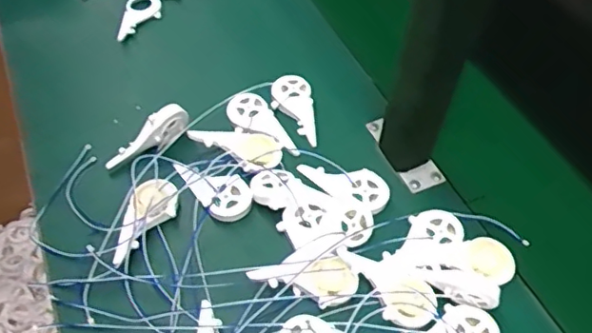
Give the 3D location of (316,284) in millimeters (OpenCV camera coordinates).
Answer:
(18, 104, 486)

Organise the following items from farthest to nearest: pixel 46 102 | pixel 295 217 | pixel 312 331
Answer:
pixel 46 102 > pixel 295 217 > pixel 312 331

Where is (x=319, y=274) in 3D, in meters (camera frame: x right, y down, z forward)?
(0.020, 0.095, 0.486)

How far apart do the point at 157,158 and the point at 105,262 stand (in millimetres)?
115

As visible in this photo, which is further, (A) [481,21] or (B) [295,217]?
(B) [295,217]

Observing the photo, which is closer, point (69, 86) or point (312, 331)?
point (312, 331)

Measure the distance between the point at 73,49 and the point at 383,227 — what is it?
0.441 metres

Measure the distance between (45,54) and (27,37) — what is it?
0.032m

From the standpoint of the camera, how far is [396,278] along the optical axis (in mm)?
500

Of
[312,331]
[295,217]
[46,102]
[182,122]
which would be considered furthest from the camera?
[46,102]

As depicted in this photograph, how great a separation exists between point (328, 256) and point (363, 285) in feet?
0.128

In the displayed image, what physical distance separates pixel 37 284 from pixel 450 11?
930 millimetres

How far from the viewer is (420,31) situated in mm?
452

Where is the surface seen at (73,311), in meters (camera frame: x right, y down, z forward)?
(-0.189, 0.124, 0.473)

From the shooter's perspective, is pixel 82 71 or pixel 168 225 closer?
pixel 168 225

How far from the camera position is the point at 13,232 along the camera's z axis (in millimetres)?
1103

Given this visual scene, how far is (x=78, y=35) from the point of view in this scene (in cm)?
69.9

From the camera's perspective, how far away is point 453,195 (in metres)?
0.568

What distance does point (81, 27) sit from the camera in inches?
27.86

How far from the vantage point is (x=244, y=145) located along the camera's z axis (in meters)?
0.581

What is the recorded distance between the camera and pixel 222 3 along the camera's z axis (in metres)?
0.757

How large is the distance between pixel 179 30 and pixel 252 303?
1.362 feet

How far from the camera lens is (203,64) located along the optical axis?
2.421 ft
